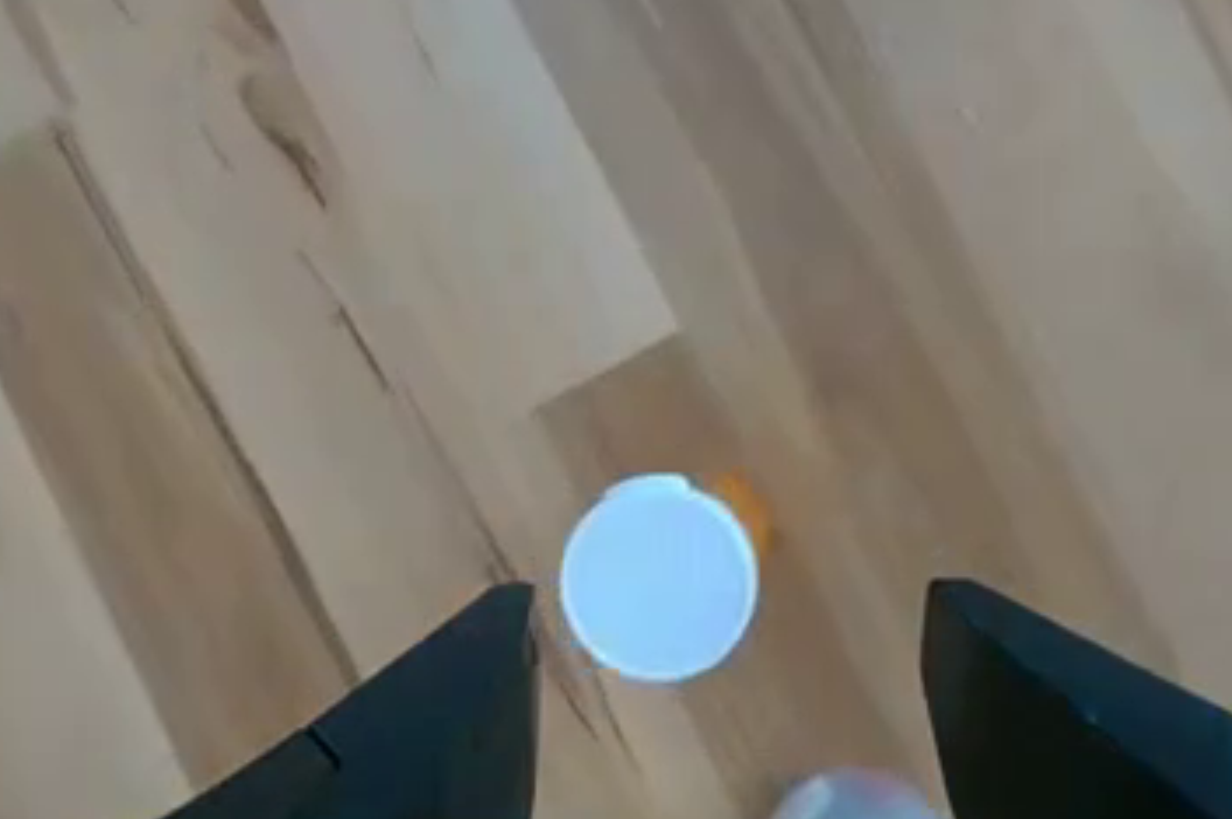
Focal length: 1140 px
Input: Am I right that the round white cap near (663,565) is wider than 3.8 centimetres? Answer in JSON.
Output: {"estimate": false}
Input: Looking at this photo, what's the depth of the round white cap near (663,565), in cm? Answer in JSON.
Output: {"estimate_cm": 14.6}
